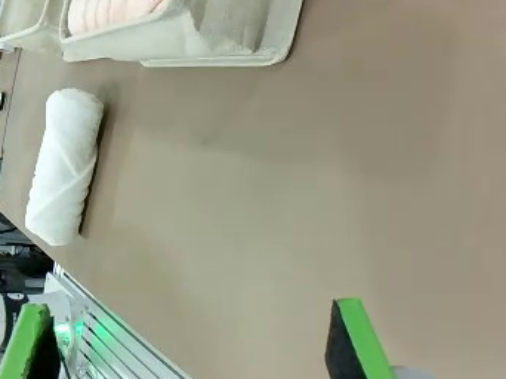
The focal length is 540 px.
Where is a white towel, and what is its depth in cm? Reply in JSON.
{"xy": [65, 165], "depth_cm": 71.0}
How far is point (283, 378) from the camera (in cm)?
41.2
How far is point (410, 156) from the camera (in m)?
0.34
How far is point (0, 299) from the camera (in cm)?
104.2
